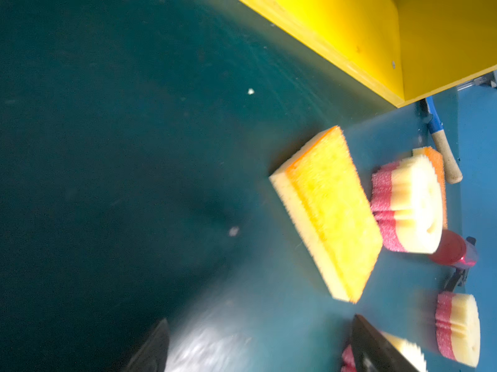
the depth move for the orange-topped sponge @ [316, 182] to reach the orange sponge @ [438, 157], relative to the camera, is farther
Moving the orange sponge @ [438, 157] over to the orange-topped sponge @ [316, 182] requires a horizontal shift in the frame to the left.
